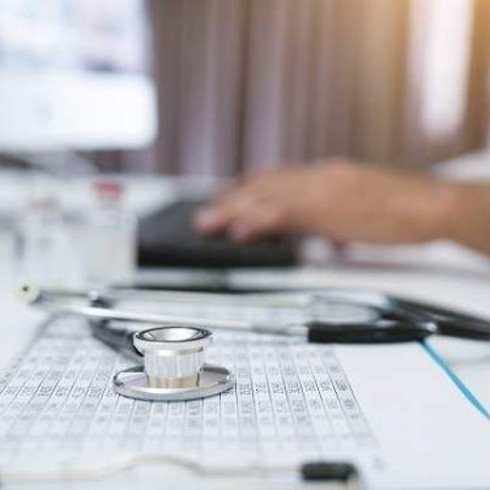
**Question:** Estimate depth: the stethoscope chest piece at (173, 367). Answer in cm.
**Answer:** 49 cm.

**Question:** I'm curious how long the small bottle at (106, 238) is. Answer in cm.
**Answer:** 6 cm.

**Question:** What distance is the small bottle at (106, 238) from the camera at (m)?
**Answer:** 0.77 m.

